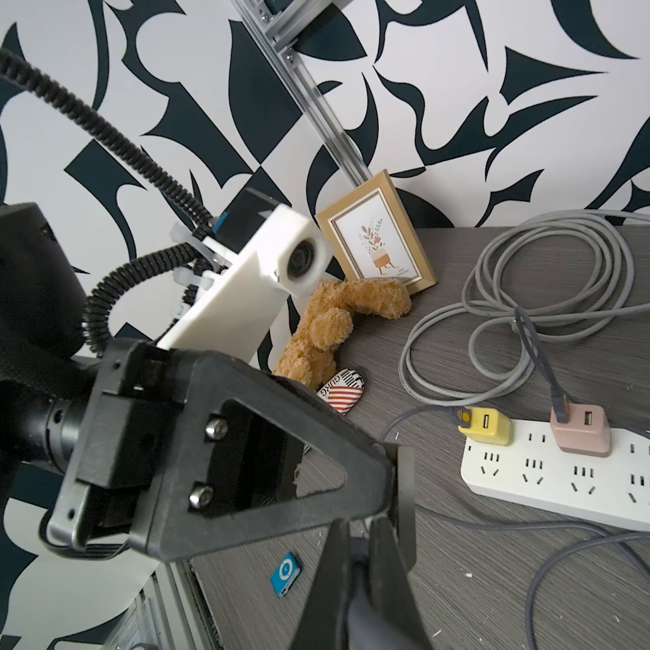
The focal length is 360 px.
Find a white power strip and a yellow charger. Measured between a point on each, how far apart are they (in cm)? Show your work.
White power strip: at (633, 488), depth ≈ 29.9 cm
Yellow charger: at (488, 427), depth ≈ 34.8 cm
Offset in the image plane ≈ 10.8 cm
Depth offset = 34.8 - 29.9 = 4.9 cm
Straight-line distance = √(offset in the image plane² + depth offset²) = √(10.8² + 4.9²) = 11.9 cm
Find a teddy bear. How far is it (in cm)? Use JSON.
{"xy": [351, 296], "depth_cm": 61.8}
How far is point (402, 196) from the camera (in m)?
0.736
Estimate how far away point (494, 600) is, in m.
0.336
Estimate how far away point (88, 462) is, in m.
0.116
